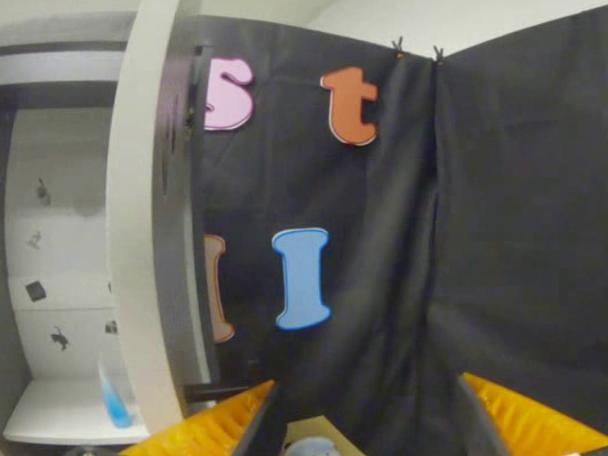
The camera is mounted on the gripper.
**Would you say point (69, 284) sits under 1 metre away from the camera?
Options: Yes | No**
Yes

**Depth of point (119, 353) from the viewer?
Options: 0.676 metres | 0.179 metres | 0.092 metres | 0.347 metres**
0.676 metres

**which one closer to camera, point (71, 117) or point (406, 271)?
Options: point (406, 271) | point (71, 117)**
point (71, 117)

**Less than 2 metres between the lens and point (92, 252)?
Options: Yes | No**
Yes

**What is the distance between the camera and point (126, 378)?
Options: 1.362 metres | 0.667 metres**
0.667 metres

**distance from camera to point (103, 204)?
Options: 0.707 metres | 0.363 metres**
0.707 metres

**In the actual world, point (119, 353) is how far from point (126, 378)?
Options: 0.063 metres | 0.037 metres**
0.063 metres

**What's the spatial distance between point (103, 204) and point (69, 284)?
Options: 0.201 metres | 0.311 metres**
0.201 metres

